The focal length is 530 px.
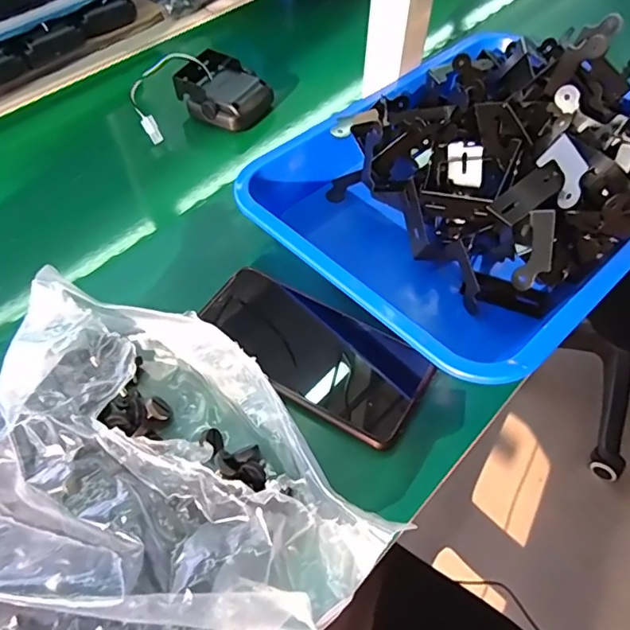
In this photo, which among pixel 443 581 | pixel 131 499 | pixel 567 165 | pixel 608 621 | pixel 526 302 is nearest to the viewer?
pixel 131 499

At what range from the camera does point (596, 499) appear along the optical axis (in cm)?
106.3

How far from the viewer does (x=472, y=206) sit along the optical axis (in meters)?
0.38

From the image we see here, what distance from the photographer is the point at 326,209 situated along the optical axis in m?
0.46

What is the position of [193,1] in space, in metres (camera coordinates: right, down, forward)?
(-0.149, -0.386, 0.656)

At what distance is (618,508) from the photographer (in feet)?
3.45

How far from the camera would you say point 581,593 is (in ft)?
3.15

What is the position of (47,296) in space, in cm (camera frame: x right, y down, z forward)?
(-16.0, -1.1, 31.9)

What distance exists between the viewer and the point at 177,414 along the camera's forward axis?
0.35 meters

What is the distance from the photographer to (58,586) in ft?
0.70

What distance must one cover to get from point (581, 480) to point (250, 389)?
3.241 feet

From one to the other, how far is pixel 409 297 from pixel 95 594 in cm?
28.1

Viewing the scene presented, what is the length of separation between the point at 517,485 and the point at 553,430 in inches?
5.87

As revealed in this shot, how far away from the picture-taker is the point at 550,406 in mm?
1153

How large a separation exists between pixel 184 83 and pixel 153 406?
34.5cm

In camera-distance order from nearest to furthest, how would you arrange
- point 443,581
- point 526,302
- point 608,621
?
point 526,302
point 443,581
point 608,621

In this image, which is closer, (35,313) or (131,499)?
(131,499)

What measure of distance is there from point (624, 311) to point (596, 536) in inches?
18.16

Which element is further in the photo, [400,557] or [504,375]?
[400,557]

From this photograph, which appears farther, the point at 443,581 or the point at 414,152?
the point at 443,581

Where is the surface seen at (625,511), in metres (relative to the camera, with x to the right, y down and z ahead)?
(0.612, 0.386, 1.049)

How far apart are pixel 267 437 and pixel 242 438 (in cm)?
1.7

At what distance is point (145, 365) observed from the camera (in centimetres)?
36.9
